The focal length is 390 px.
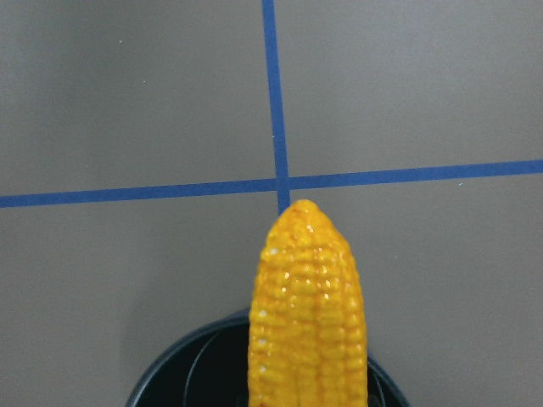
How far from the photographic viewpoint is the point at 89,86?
0.34 meters

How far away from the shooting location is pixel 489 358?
28.2 centimetres

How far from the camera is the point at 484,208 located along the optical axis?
0.957 ft

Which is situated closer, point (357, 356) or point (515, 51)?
point (357, 356)

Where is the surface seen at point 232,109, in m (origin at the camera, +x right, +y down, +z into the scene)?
(-0.032, -0.076, 0.322)

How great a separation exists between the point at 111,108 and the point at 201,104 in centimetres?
7.9

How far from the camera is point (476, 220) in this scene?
0.29 m

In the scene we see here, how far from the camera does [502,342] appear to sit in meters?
0.28

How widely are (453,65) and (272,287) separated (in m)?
0.26

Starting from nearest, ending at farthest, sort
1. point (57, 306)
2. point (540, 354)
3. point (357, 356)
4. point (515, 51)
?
point (357, 356)
point (540, 354)
point (515, 51)
point (57, 306)

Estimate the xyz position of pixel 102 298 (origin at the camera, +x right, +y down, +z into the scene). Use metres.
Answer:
(-0.139, 0.079, 0.321)

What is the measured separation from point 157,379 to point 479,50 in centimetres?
32.9

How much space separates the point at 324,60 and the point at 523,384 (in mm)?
283

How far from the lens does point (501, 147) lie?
0.29 m

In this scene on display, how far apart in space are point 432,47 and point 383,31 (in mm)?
40

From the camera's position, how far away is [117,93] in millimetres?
336

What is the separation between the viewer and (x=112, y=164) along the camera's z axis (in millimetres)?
330

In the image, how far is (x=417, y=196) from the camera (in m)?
0.30

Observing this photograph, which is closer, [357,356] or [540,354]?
[357,356]

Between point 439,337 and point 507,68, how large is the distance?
0.691 feet

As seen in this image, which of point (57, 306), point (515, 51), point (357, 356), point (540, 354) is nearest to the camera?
point (357, 356)

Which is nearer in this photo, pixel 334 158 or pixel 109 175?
pixel 334 158

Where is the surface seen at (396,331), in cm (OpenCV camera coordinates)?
(9.3, 9.7, 29.2)
